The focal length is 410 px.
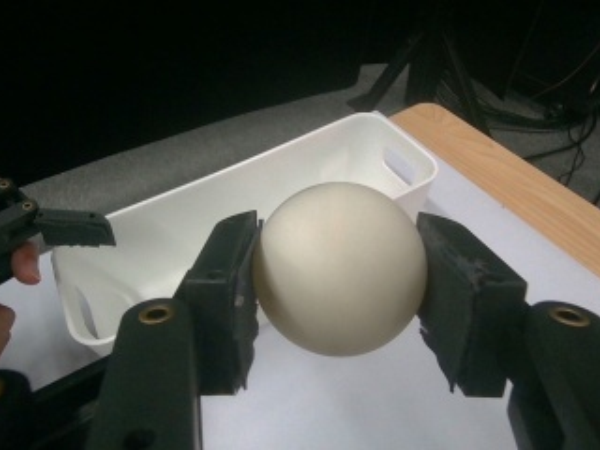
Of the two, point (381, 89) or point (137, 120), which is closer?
point (137, 120)

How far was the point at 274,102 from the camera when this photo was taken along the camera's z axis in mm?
1377

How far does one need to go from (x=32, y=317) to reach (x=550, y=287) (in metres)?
0.45

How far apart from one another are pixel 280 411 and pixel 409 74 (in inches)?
56.09

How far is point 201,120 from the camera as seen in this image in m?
1.31

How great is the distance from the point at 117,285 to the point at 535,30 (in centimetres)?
143.2

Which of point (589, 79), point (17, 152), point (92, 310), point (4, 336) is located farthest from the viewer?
point (589, 79)

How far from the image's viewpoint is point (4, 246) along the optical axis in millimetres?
221

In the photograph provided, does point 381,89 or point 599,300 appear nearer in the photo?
point 599,300

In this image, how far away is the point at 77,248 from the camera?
287mm

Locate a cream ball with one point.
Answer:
[336, 269]

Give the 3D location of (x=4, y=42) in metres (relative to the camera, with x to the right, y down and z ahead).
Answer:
(-0.683, -0.423, 0.927)

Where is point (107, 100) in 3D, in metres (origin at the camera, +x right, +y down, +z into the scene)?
(-0.536, -0.348, 1.126)

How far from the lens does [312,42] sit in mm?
1272

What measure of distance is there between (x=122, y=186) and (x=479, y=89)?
54.71 inches

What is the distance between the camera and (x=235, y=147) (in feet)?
4.80

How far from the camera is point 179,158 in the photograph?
1438 mm

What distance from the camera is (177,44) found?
1105 mm
